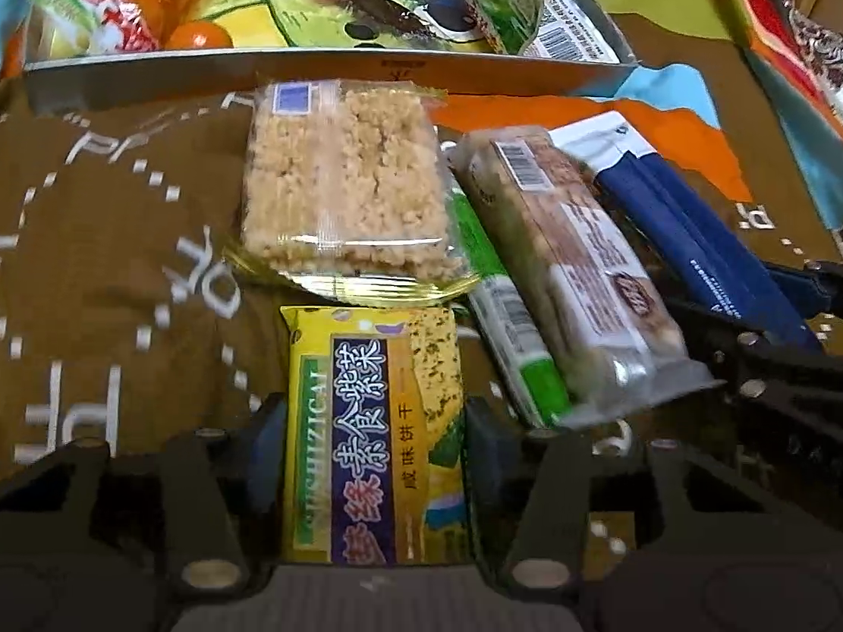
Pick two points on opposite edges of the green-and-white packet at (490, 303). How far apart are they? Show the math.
Physical size ≈ 1.7 cm
Opposite edges: (474, 312), (517, 290)
Size in the image = √((517 - 474)² + (312 - 290)²) = 48 px
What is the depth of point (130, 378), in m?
0.135
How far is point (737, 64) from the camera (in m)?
0.367
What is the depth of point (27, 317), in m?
0.139
